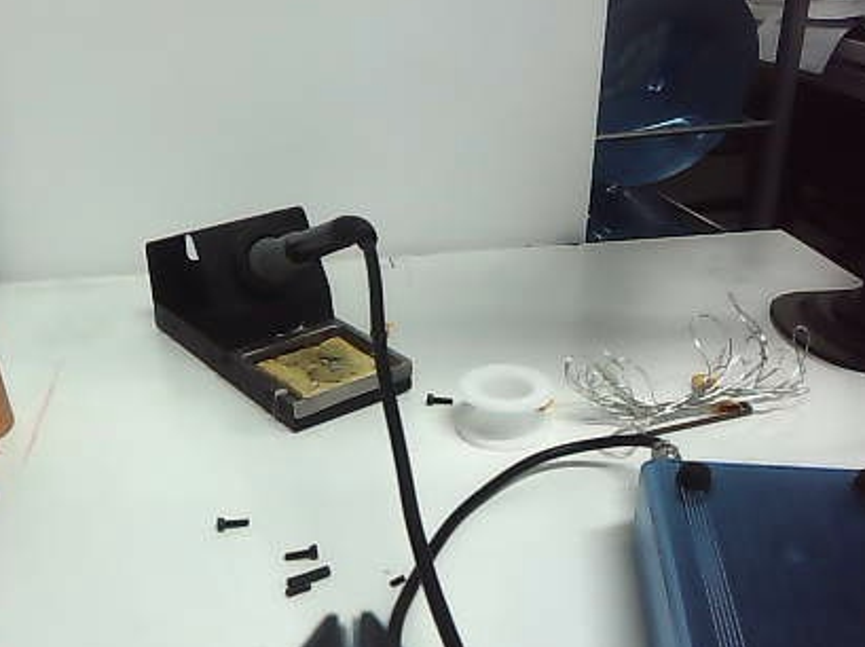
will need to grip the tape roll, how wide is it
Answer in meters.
0.045
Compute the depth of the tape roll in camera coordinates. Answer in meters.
0.491
